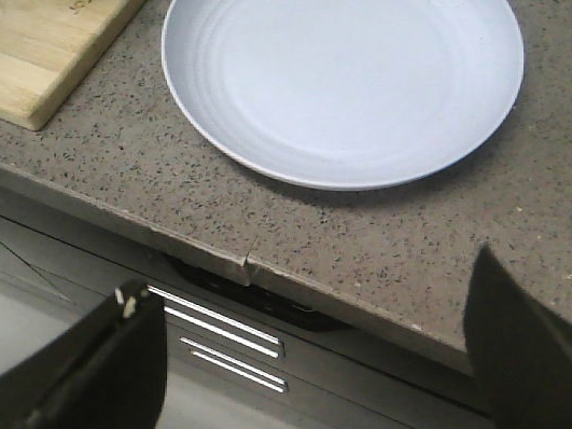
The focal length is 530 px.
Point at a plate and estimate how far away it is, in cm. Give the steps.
Pixel: (344, 56)
Opposite edges: (163, 56), (522, 56)
Size in the image = 522 - 163 = 359 px
True size ≈ 22.2 cm
Depth = focal length * true size / size in the image = 530 * 22.2 / 359 = 32.8 cm
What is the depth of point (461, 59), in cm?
35.6
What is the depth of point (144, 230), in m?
0.307
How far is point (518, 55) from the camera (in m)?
0.330
